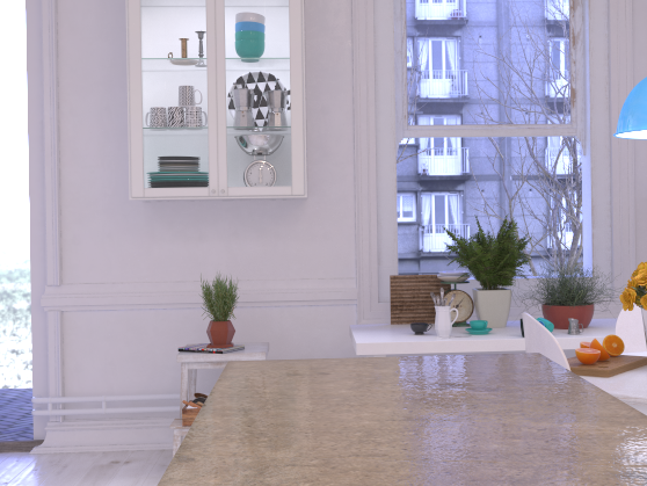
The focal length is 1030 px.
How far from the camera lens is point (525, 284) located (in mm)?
5302

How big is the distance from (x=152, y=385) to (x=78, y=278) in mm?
650

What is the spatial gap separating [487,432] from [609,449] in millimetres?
181

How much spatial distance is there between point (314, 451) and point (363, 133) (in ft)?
13.2

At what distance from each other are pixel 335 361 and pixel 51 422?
349 centimetres

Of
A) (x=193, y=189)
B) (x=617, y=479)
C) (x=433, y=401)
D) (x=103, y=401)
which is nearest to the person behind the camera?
(x=617, y=479)

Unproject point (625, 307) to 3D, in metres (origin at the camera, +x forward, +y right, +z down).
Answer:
(3.36, 1.00, 0.22)

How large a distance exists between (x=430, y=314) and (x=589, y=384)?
3.21 m

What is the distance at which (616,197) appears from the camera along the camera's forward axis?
526cm

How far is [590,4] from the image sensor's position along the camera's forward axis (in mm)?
5272

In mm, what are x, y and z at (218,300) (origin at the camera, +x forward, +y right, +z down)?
(4707, -473, 262)

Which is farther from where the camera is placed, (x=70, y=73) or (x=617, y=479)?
(x=70, y=73)

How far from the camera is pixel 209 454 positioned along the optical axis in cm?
130

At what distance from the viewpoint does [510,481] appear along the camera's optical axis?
112 centimetres

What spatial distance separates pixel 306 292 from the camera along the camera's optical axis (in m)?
5.23

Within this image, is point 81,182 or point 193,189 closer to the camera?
point 193,189

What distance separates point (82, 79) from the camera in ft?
17.1

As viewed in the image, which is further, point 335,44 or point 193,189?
point 335,44

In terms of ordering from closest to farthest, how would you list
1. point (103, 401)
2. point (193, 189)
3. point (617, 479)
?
point (617, 479) < point (193, 189) < point (103, 401)

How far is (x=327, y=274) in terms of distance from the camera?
5.25 metres

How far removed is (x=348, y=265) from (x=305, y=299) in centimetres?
28

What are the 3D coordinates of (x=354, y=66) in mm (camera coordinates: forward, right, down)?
(5210, 157, -896)

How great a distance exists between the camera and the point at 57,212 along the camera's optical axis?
5.18m
